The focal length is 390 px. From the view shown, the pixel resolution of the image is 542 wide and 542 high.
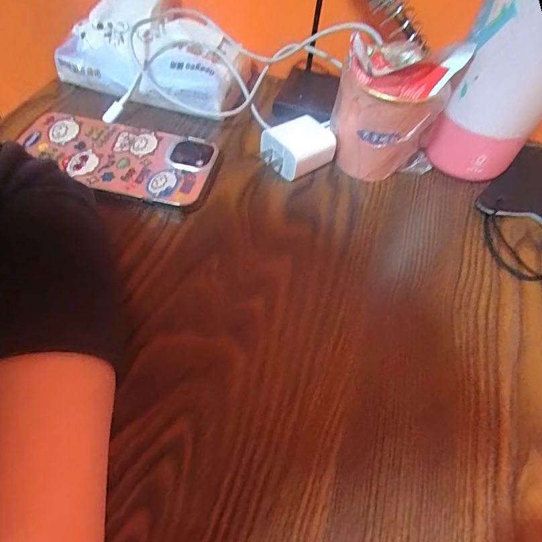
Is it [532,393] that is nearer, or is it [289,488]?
[289,488]

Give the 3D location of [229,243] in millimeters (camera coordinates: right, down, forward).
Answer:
(-27, -18, 254)

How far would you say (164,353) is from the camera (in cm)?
21.3

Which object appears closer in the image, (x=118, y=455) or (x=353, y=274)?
(x=118, y=455)

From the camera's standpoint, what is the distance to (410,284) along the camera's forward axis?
252 millimetres

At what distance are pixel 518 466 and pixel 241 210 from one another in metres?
0.212

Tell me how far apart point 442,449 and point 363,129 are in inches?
7.85

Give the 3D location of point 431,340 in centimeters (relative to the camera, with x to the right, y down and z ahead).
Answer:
(9.4, 4.1, 22.9)

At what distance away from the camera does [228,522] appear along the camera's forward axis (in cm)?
17.1

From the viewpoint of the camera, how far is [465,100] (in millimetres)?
267

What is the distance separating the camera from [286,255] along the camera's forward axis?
255mm

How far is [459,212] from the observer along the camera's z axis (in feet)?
0.966

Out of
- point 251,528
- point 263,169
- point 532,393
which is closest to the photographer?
point 251,528

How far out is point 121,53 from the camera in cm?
29.9

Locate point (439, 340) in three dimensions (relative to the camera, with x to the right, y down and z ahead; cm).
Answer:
(9.9, 4.1, 23.0)

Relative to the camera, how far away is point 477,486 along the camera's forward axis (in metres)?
0.187

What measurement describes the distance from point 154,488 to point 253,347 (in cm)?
8.2

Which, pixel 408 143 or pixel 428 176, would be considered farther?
pixel 428 176

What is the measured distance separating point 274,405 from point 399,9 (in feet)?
0.919

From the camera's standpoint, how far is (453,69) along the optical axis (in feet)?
0.826

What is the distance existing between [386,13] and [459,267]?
0.187m

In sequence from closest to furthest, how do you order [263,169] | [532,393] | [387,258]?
[532,393] → [387,258] → [263,169]

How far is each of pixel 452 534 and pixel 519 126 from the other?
256mm
